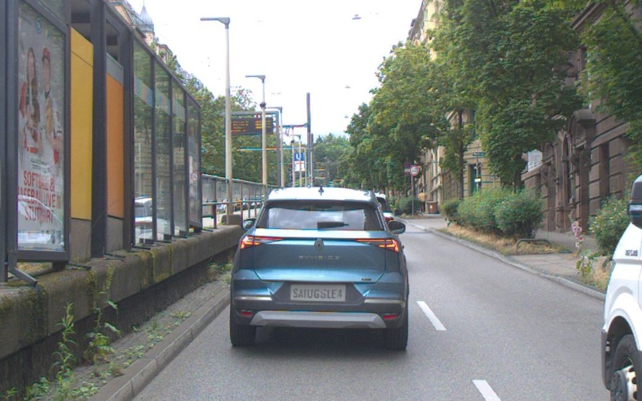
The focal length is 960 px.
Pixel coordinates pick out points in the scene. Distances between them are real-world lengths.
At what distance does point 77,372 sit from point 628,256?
3695 mm

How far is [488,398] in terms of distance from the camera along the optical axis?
7.26 metres

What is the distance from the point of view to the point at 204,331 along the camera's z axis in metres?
10.5

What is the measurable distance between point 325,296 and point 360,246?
53 centimetres

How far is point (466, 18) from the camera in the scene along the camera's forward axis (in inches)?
1001

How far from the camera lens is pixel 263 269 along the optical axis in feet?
28.4

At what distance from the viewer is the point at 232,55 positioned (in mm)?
20065

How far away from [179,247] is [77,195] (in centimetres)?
360

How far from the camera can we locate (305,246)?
28.1 ft

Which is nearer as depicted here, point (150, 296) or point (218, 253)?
point (150, 296)

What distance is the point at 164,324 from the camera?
9.89 m

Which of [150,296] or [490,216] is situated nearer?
[150,296]

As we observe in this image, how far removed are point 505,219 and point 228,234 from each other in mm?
10420

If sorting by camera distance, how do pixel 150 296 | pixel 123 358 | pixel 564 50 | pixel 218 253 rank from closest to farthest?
pixel 123 358
pixel 150 296
pixel 218 253
pixel 564 50

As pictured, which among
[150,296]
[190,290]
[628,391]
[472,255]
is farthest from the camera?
[472,255]

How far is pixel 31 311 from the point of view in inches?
238

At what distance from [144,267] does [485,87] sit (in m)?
18.2

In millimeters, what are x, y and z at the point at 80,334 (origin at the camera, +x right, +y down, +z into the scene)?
(-1873, 993, 7481)

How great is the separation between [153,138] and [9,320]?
6.09 m

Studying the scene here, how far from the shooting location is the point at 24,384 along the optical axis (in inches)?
240

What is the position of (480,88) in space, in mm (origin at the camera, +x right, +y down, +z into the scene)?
(4637, -3100, 28114)

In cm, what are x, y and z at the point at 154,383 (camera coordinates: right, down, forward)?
(-132, 138, 759)

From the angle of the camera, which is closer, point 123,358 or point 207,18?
point 123,358
